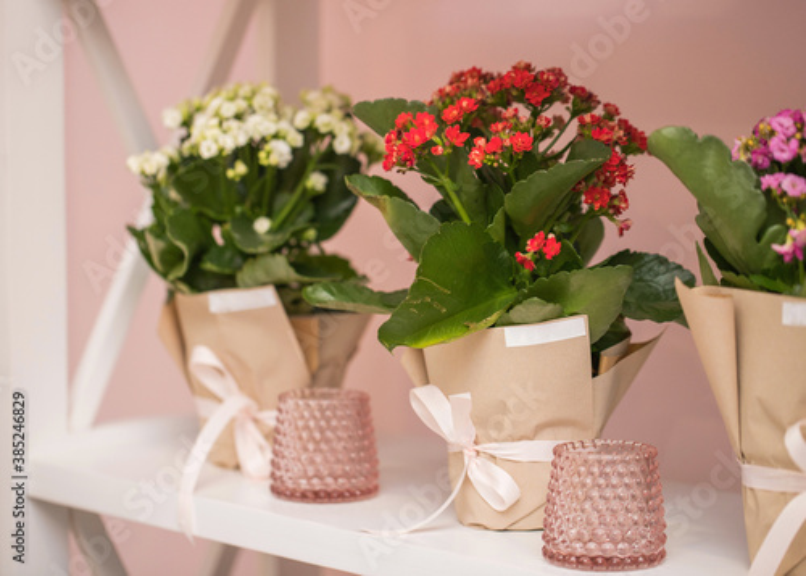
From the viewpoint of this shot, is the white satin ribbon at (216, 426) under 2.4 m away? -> Yes
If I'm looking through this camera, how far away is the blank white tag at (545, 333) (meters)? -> 0.819
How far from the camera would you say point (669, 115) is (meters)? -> 1.049
